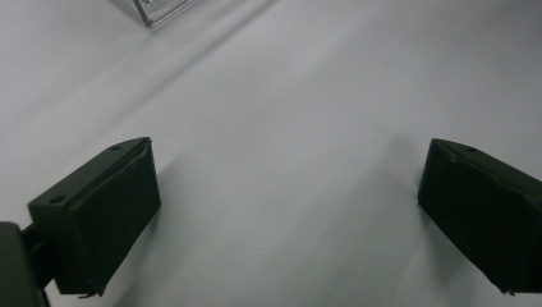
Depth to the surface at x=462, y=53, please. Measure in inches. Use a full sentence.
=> The surface at x=462, y=53 sits 5.0 inches from the camera.
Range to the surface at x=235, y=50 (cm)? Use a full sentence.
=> The surface at x=235, y=50 has a depth from the camera of 12.5 centimeters.
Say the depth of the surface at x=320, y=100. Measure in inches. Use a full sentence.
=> The surface at x=320, y=100 lies at roughly 4.5 inches from the camera.
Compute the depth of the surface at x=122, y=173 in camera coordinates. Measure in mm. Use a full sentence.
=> The distance between the lens and the surface at x=122, y=173 is 68 millimeters.
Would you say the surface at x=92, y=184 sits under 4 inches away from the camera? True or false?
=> True
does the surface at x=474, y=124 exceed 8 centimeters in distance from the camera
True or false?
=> True
